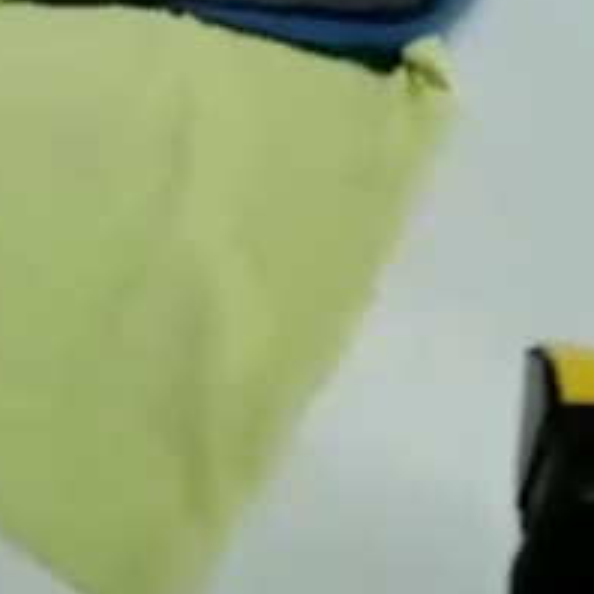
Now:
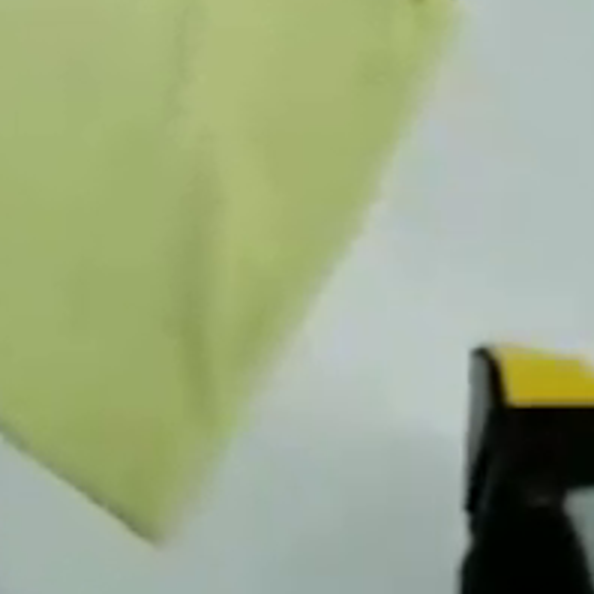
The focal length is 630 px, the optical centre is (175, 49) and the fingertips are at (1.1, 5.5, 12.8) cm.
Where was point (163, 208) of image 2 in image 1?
[159, 312]
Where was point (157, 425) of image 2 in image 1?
[153, 524]
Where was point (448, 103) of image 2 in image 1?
[443, 205]
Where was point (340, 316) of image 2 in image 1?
[337, 414]
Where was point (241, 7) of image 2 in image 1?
[238, 105]
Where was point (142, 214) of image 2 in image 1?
[138, 318]
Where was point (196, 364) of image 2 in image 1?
[193, 464]
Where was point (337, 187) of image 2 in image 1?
[332, 292]
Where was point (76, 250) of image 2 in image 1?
[71, 354]
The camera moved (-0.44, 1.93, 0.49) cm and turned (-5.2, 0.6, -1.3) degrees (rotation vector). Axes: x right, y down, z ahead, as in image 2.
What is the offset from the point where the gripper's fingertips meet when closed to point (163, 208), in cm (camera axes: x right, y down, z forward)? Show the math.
In image 1: (159, 312)
Lens distortion: too large to triangulate
Depth ≈ 20.4 cm
Right of the camera ≈ -0.4 cm
Down from the camera ≈ 5.3 cm
From the fingertips = (right, down, depth) - fingertips = (-0.4, 5.3, 20.4) - (1.1, 5.5, 12.8) = (-1.5, -0.2, 7.6) cm
Between the fingers? no
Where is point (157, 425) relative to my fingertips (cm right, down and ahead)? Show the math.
In image 1: (153, 524)
Lens distortion: too large to triangulate
Depth ≈ 14.8 cm
Right of the camera ≈ -0.5 cm
Down from the camera ≈ 10.1 cm
From the fingertips = (right, down, depth) - fingertips = (-0.5, 10.1, 14.8) - (1.1, 5.5, 12.8) = (-1.6, 4.6, 2.0) cm
Between the fingers? no
